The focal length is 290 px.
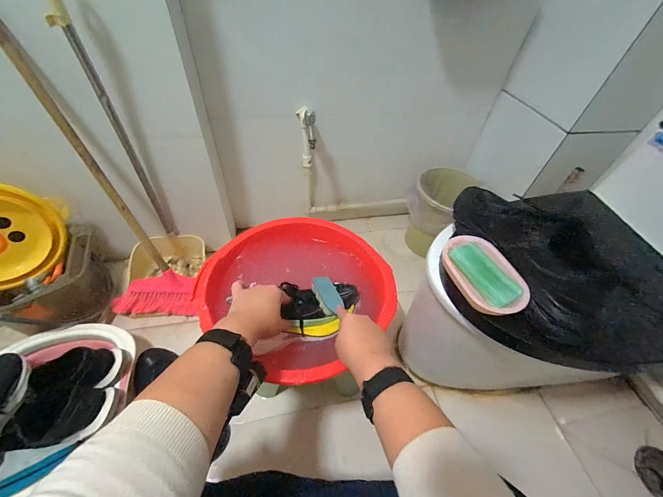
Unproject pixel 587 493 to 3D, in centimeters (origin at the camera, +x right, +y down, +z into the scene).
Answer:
(62.9, 60.2, 70.6)

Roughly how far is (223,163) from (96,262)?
46.8 centimetres

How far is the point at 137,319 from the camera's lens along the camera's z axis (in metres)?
0.872

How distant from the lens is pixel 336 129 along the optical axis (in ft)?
3.146

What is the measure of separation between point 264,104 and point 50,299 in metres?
0.767

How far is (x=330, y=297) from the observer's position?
583mm

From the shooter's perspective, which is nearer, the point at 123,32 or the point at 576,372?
the point at 123,32

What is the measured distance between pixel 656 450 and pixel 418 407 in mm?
944

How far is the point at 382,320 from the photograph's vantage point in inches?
21.32

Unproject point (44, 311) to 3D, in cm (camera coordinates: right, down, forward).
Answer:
(-72.4, 16.0, 72.4)

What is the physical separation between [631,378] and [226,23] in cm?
144.9

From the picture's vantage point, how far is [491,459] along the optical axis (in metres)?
0.773

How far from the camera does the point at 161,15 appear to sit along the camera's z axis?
606mm

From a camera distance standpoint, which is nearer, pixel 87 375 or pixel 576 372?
pixel 87 375

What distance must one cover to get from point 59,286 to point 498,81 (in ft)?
4.547

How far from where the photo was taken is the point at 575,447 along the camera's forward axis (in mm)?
753

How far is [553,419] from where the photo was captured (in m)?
0.789

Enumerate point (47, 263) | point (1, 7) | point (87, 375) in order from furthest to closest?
point (47, 263) → point (87, 375) → point (1, 7)

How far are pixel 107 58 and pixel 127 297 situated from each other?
0.607m

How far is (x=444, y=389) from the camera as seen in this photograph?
80.5cm

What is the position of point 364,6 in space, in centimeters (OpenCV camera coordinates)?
(8.3, -61.8, 73.2)

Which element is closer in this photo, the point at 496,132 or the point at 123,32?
the point at 123,32

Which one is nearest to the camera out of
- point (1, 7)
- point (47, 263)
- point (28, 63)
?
point (1, 7)
